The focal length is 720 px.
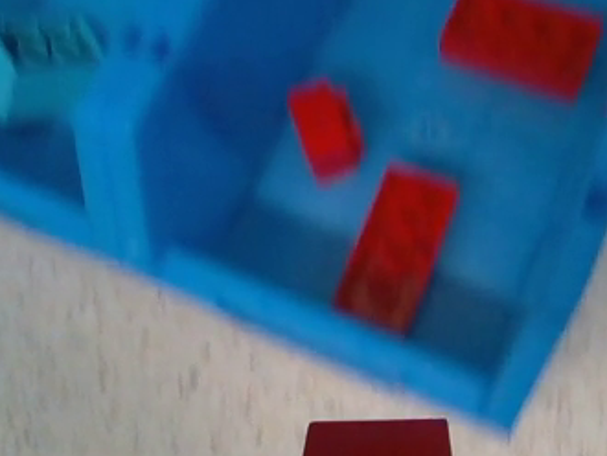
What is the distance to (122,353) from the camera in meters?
0.323

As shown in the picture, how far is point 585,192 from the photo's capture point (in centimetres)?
19.5

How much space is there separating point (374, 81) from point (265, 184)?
0.070 meters

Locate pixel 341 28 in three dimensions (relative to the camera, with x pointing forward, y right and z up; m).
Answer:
(0.347, 0.018, 0.096)

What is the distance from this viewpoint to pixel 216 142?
0.912 ft

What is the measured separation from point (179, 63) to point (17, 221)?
11.4cm

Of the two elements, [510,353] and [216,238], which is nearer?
[510,353]

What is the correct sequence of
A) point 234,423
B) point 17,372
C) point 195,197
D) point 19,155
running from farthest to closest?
point 19,155 → point 17,372 → point 234,423 → point 195,197

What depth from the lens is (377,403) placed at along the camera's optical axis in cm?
29.7

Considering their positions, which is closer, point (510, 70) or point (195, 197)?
point (195, 197)

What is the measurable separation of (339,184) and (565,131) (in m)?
0.103

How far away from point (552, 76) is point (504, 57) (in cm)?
2.2

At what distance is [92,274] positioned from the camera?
1.105 feet

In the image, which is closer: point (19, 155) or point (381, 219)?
point (381, 219)

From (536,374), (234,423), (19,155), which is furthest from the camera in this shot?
(19,155)

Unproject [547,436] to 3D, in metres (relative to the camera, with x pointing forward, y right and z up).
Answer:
(0.281, 0.098, -0.084)

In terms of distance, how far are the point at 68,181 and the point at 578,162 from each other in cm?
23.1

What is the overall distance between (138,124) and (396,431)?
0.530ft

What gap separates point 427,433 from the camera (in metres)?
0.089

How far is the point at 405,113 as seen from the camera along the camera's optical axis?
12.93 inches

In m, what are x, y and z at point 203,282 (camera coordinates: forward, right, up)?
(0.268, -0.037, -0.020)

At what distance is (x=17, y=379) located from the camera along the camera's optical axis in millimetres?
328

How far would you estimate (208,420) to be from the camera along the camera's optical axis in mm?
308
